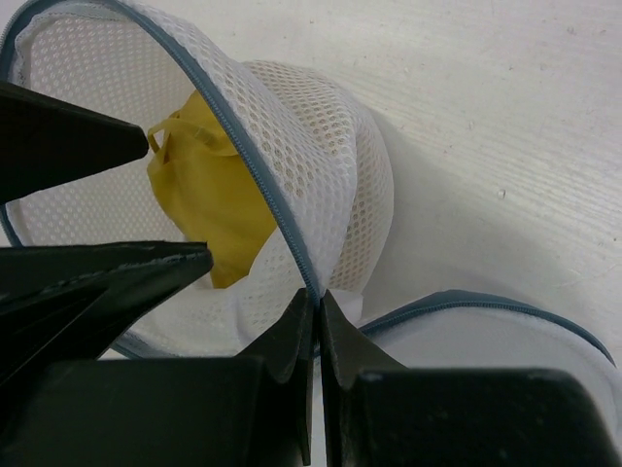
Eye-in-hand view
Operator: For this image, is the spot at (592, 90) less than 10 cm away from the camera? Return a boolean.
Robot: false
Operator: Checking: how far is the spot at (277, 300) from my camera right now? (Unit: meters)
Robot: I'd estimate 0.154 m.
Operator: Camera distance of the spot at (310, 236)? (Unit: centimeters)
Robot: Its depth is about 12.7 cm.
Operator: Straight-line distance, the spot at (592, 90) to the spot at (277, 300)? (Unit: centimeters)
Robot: They're about 18.2 cm apart.
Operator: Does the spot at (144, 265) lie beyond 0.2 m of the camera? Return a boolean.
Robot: false
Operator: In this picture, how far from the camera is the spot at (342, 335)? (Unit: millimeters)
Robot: I'd estimate 96 mm.
